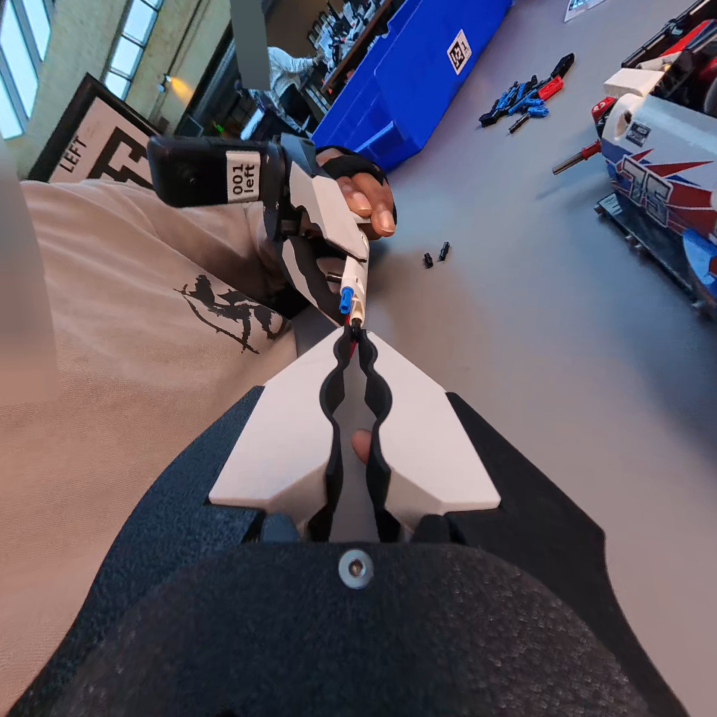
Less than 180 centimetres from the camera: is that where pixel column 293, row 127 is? No.
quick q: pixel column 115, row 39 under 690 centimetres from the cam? Yes.
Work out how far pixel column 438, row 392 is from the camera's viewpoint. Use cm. 9.4
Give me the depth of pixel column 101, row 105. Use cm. 59.7
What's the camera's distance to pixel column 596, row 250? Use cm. 15.7
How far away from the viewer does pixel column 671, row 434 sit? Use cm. 10.4
